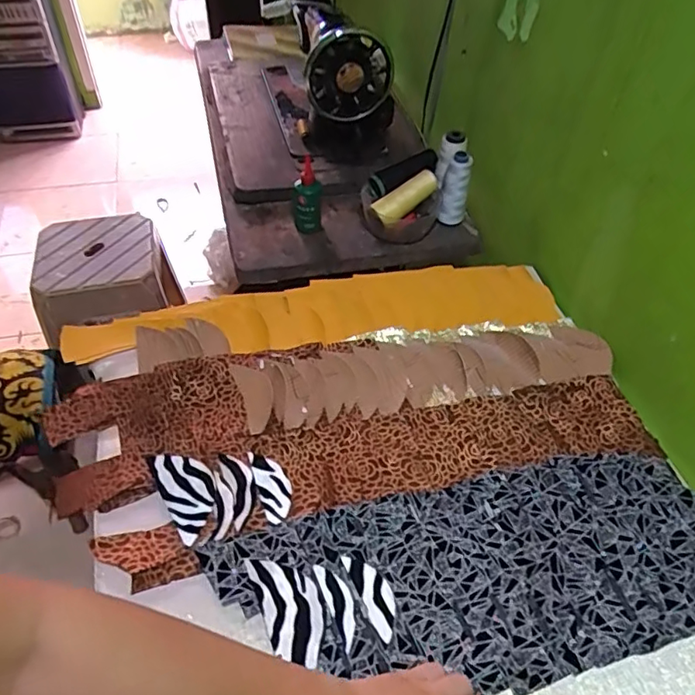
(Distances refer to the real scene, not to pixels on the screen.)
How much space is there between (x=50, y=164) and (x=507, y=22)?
2.035m

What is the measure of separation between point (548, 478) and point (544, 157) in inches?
18.78

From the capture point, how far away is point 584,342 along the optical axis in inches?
28.14

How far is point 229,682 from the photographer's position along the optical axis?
30.7 cm

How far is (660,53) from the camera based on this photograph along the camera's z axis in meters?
0.571

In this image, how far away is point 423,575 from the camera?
513mm

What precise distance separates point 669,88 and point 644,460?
1.273ft

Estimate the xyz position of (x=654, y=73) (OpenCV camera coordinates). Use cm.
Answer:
(31.9, -28.5, 58.1)

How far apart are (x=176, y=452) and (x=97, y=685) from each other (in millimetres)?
325

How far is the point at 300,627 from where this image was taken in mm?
482

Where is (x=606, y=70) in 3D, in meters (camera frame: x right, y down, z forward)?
(0.299, -0.320, 0.646)

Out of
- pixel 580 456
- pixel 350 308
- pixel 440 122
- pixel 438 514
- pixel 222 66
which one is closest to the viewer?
pixel 438 514

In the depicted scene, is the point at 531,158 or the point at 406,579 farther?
the point at 531,158

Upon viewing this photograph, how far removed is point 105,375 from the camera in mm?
691

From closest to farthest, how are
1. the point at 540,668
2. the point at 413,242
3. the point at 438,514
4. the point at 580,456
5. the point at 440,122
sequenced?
the point at 540,668, the point at 438,514, the point at 580,456, the point at 413,242, the point at 440,122

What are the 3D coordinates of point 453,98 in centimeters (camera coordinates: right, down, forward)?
(19.5, -45.8, 102.9)

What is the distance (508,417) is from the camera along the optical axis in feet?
2.106

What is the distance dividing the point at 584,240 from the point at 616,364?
6.46 inches

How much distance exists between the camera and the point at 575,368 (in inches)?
27.46

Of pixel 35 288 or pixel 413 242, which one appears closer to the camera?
pixel 413 242

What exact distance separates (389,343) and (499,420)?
0.537 ft

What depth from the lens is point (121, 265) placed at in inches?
53.47

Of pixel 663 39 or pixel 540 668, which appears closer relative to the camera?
pixel 540 668
